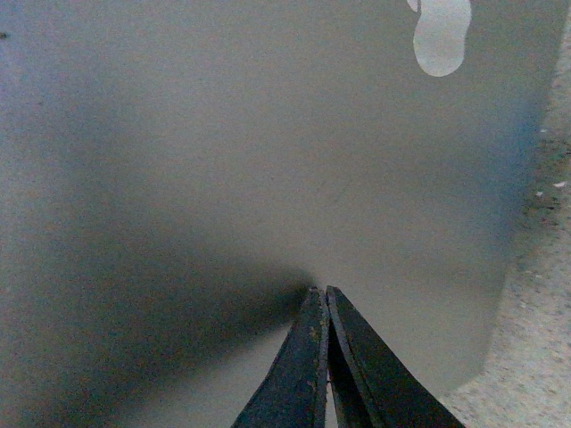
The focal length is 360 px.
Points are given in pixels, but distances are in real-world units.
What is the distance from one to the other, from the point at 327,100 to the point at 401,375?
0.224 ft

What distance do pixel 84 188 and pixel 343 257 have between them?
7.2 cm

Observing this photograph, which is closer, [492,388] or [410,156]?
[410,156]

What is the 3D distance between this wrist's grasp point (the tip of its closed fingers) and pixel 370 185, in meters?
0.038

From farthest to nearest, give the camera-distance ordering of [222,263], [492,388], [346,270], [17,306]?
[492,388]
[346,270]
[222,263]
[17,306]

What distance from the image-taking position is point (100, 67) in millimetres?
66

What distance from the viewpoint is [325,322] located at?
0.082 m

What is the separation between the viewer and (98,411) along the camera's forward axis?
75 millimetres

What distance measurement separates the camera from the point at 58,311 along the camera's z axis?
0.226 feet

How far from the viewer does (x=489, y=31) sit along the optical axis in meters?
0.131

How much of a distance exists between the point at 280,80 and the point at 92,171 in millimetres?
47

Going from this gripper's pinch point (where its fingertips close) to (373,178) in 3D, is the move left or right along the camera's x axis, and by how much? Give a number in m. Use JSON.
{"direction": "right", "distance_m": 0.019}

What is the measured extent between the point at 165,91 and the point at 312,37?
0.133ft

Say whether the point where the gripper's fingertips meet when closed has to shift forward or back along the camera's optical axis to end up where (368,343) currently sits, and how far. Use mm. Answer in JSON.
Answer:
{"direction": "back", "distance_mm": 26}

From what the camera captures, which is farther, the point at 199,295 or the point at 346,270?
the point at 346,270

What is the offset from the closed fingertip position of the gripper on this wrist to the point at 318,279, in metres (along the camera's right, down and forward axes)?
(0.002, -0.004, 0.005)

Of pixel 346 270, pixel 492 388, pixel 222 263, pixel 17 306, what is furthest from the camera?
pixel 492 388

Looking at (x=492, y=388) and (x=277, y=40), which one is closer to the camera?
(x=277, y=40)

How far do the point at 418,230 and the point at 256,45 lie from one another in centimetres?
8.5

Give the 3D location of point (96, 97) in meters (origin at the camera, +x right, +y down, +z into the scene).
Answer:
(-0.036, -0.023, 0.067)

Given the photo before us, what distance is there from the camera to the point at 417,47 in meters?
0.110

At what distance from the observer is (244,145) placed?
85 millimetres

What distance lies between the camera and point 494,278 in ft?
0.651

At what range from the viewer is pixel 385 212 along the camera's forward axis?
0.115m

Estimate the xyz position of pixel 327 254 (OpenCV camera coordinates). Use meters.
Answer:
(0.012, 0.011, 0.106)

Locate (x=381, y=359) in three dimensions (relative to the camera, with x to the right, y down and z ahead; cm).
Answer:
(1.9, 2.8, 7.0)
